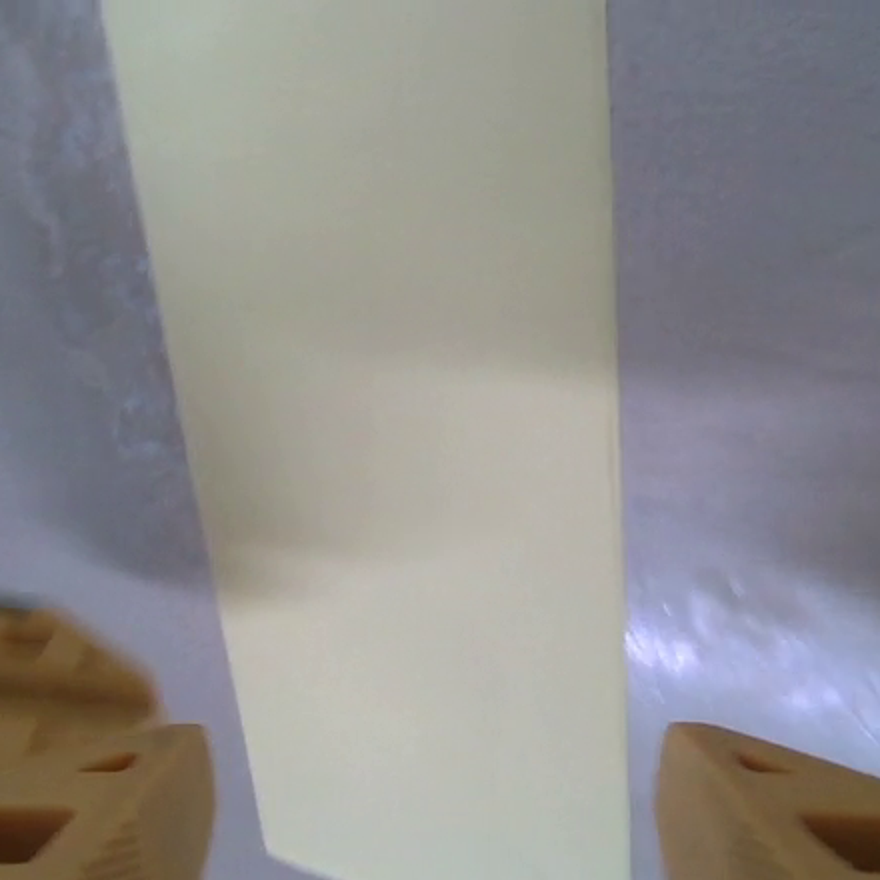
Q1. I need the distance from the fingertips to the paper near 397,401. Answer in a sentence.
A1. Measured at the fingertips, my distance to the paper near 397,401 is 68mm.

